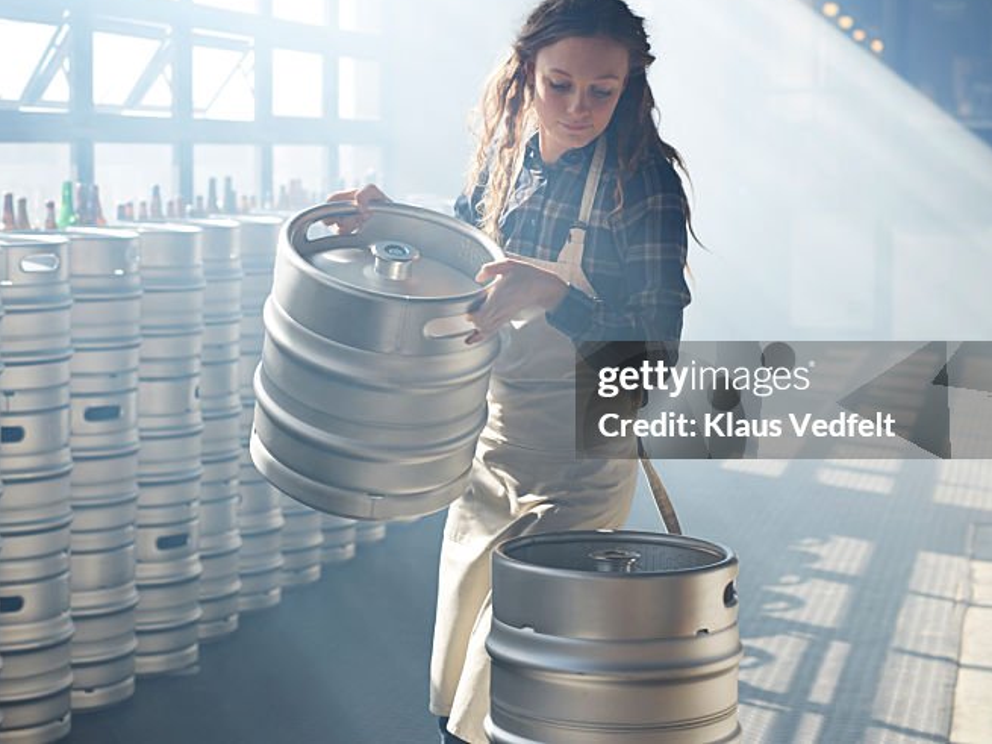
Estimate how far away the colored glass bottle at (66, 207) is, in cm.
428.1
